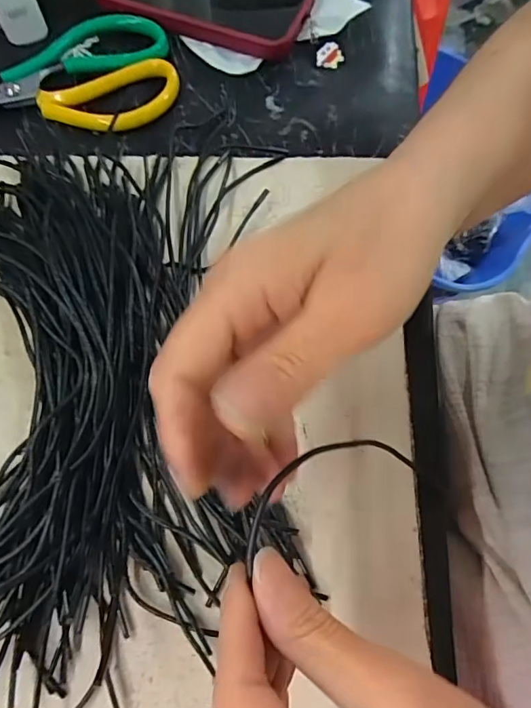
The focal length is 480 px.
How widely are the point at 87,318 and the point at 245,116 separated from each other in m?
0.214

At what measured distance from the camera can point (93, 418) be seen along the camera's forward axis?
0.797 ft

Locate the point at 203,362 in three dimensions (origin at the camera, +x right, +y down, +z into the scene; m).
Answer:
(-0.019, 0.003, 0.150)

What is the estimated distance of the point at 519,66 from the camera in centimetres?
22.8

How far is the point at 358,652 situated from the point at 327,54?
1.388 ft

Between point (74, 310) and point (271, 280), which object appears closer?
point (271, 280)

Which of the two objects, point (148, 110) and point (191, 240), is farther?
point (148, 110)

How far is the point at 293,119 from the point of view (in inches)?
14.95

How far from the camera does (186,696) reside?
0.212m

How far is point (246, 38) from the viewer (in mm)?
398

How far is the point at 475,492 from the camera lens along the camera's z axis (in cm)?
34.2

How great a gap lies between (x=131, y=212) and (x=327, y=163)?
132mm

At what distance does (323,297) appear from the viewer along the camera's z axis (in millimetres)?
149

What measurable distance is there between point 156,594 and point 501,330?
32.3cm

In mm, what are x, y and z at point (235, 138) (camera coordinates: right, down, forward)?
(-23, -156, 377)

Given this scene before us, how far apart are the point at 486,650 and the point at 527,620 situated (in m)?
0.035

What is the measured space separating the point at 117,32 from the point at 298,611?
44.9cm

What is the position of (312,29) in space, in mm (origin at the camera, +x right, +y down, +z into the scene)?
(36, -252, 415)

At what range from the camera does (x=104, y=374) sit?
10.02 inches

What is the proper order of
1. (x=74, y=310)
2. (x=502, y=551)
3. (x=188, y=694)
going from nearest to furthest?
(x=188, y=694)
(x=74, y=310)
(x=502, y=551)

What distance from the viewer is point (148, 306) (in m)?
0.288

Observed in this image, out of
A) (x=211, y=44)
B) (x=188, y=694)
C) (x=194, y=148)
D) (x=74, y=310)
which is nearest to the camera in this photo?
(x=188, y=694)

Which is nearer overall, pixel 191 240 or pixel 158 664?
pixel 158 664
